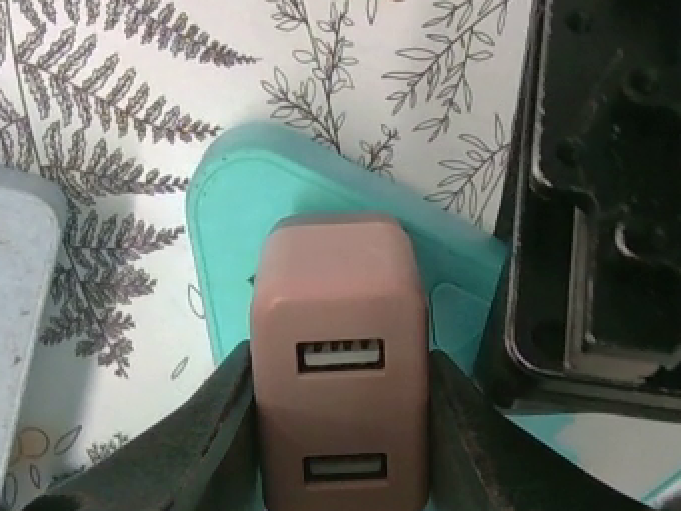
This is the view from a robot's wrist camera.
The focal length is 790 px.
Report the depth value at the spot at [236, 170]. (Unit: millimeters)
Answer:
159 millimeters
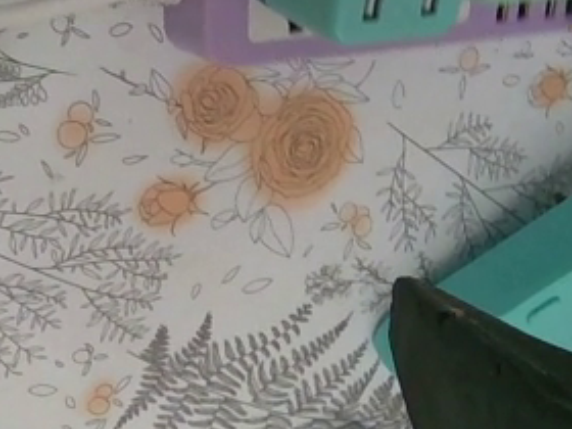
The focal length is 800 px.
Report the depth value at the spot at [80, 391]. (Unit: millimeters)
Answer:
296 millimeters
